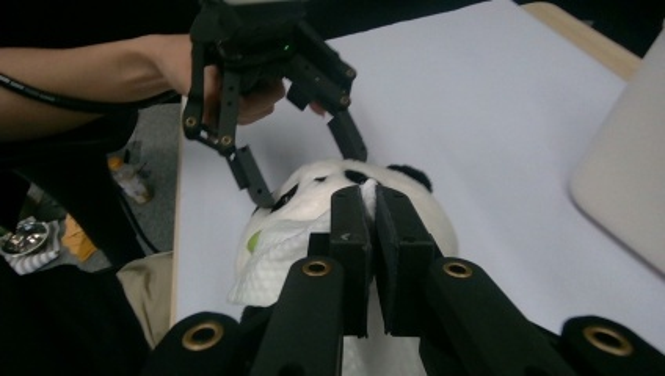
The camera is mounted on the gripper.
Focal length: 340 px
Prompt: Is the spot at (36,331) less than 100 mm away from where the picture was taken? True or false?
Response: false

Prompt: Range to the spot at (27,52) in millimeters?
Response: 298 mm

Prompt: Tell me how far it is between the spot at (27,52) and the spot at (36,331). Report lengths in millimeters.
Response: 245 mm

Prompt: How much distance separates the camera from the spot at (419,279) in millimeters?
Response: 74 mm

Prompt: The spot at (419,279) from the spot at (460,229), distance in millimeters?
Response: 230 mm

Prompt: How much distance separates the camera from the spot at (168,347) in millimeters?
Response: 53 mm

Prompt: Distance of the spot at (634,137) from the lens in millimeters?
Response: 218 mm

